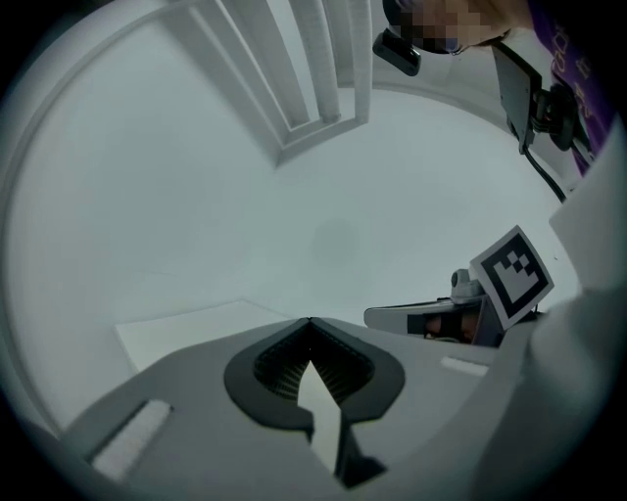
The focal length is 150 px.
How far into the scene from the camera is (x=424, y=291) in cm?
57.8

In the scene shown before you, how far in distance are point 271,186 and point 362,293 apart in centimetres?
77.2

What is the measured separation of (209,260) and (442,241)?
3.430 ft

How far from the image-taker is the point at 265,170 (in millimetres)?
749

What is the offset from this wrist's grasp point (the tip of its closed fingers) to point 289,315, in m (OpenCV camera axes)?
(-0.128, 0.280, 0.589)

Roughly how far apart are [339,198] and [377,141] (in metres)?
0.463

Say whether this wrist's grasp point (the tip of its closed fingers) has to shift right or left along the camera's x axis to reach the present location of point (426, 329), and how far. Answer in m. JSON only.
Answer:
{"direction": "right", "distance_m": 0.094}

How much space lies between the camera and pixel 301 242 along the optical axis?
29.13 inches

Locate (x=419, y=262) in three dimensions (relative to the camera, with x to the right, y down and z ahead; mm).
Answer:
(496, 63, 602)

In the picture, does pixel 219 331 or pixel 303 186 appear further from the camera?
pixel 303 186

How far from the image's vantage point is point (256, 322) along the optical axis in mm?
551

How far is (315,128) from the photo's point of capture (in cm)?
83.6

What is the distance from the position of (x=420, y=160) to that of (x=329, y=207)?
2.004 feet

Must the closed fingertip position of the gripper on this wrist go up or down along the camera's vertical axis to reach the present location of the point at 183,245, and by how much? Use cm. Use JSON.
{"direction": "up", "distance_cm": 6.7}

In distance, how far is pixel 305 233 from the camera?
2.435ft

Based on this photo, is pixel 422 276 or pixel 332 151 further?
pixel 332 151

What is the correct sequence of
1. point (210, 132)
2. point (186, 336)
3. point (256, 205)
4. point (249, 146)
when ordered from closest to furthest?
point (186, 336), point (210, 132), point (249, 146), point (256, 205)

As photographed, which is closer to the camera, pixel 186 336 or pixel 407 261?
pixel 186 336

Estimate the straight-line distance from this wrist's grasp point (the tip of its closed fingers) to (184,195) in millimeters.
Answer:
538

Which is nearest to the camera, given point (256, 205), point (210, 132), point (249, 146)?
point (210, 132)

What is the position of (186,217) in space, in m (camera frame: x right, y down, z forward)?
(-0.414, -0.103, 0.391)

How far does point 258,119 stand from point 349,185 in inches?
22.96

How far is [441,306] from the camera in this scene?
0.326ft

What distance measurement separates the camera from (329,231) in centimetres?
71.6

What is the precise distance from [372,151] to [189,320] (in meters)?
1.174

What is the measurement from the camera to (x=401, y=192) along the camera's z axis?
66.4 cm

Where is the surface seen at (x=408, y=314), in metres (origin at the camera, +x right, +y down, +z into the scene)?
(0.088, 0.061, 0.118)
